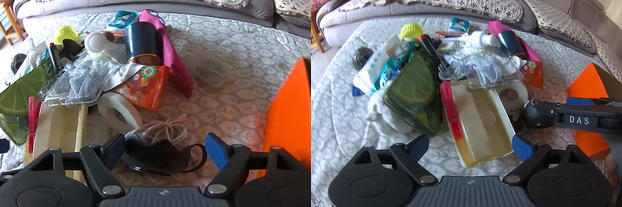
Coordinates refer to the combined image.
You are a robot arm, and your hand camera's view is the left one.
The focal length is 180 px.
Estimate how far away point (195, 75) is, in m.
0.270
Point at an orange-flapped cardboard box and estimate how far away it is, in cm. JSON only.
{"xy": [292, 114], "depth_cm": 13.8}
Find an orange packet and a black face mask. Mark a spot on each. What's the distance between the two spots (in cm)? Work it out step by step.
Orange packet: at (148, 88), depth ≈ 17.9 cm
Black face mask: at (160, 158), depth ≈ 13.3 cm
Difference in the image plane ≈ 5.7 cm
Depth difference = 17.9 - 13.3 = 4.6 cm
Total distance = sqrt(difference in the image plane^2 + depth difference^2) = sqrt(5.7^2 + 4.6^2) = 7.3 cm
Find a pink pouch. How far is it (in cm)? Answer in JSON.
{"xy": [175, 62], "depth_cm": 19.6}
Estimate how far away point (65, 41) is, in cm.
27.4
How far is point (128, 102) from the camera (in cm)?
18.2
